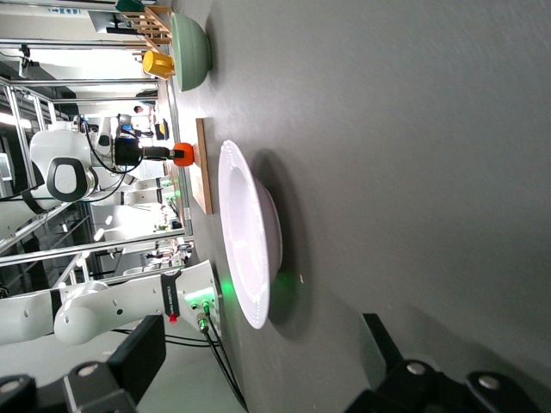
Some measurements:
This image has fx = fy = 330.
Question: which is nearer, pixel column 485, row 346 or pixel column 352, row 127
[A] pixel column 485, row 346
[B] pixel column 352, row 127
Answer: [A]

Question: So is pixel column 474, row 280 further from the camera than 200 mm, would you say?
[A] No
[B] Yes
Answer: [A]

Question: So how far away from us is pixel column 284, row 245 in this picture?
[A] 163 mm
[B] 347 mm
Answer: [B]

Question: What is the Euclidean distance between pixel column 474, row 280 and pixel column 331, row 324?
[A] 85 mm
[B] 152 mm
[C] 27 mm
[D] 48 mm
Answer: [B]

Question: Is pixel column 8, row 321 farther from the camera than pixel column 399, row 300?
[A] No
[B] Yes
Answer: [B]

